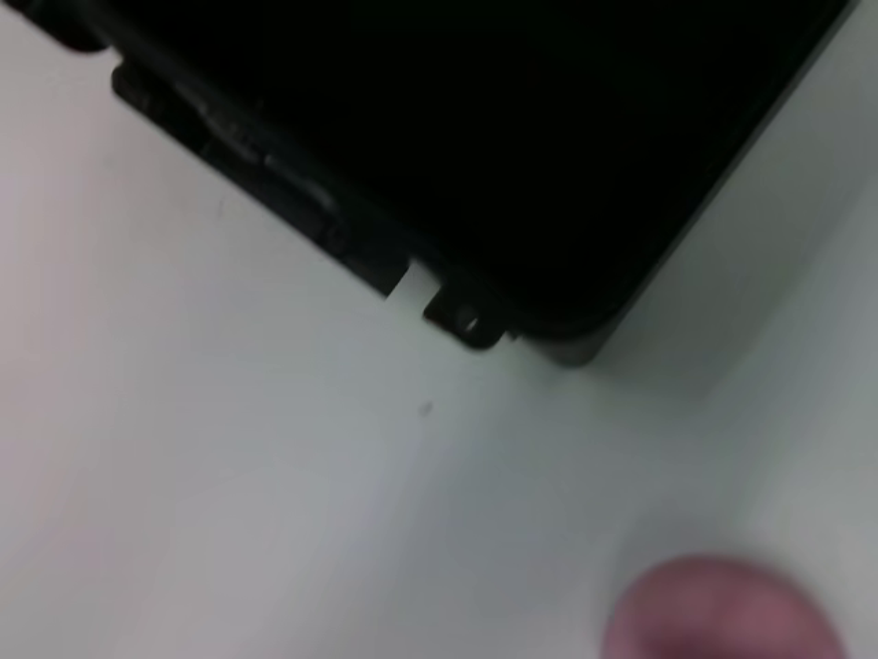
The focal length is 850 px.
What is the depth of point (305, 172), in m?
0.231
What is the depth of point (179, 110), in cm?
30.8
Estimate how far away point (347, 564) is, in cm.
30.0
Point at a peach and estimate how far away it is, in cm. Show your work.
Location: (720, 619)
Edges: (615, 607), (818, 607)
Apparent size = 818 - 615 = 203 px
True size ≈ 5.7 cm
Distance = focal length · true size / apparent size = 850 · 5.7 / 203 = 23.9 cm
